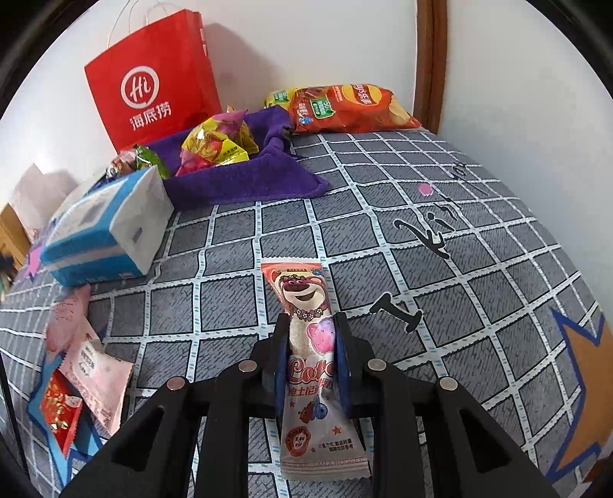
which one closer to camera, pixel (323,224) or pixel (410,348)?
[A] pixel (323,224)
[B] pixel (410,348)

B

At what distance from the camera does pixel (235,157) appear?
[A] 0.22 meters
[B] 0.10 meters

A

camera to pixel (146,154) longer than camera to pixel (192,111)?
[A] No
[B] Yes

A

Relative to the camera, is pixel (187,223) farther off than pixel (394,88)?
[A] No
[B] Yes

A

